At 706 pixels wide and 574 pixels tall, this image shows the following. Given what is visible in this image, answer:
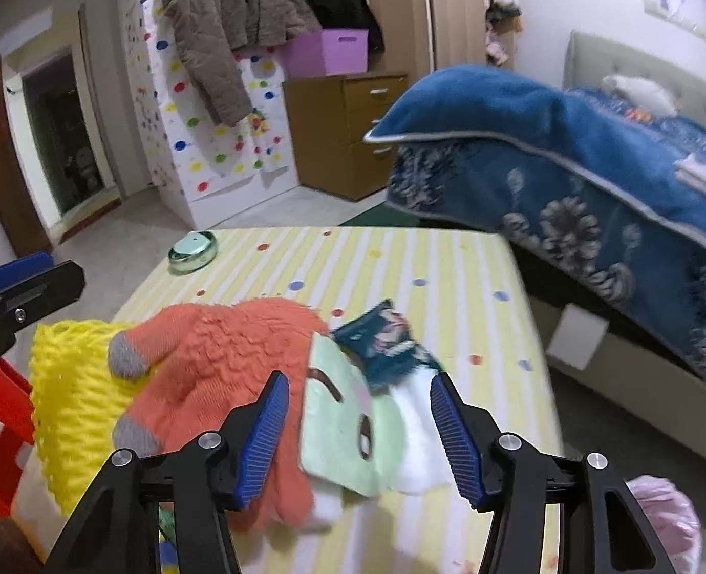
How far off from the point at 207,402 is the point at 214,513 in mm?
76

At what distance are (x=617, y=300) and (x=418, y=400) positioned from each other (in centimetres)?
37.2

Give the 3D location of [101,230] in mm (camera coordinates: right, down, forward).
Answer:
(-1946, -465, 1836)

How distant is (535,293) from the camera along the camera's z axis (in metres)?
0.467

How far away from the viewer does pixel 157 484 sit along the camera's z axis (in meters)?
0.057

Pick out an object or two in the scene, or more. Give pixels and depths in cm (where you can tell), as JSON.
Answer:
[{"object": "worktop", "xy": [407, 271], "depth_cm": 31.5}, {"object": "pale green cartoon-face card", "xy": [351, 425], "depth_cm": 15.1}, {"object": "glove", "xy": [223, 363], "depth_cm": 12.9}, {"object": "teal packet", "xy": [382, 345], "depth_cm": 21.5}, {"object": "net sleeve", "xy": [75, 399]}, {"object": "pink bag", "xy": [663, 517]}]

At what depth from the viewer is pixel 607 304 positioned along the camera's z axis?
364 mm

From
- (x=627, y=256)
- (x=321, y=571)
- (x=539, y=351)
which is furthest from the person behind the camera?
(x=627, y=256)

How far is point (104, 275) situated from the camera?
1.277 metres

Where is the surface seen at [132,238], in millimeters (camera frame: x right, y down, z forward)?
(-1331, -309, 1552)

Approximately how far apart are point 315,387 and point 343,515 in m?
0.084

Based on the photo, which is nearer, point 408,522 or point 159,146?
point 408,522

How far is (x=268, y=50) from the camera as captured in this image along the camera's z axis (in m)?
1.163

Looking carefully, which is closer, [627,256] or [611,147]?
[611,147]

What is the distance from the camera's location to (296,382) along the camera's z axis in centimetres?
14.0

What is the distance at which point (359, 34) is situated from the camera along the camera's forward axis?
108.5 cm

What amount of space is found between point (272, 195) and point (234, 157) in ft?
1.027

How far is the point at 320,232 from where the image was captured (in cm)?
39.2
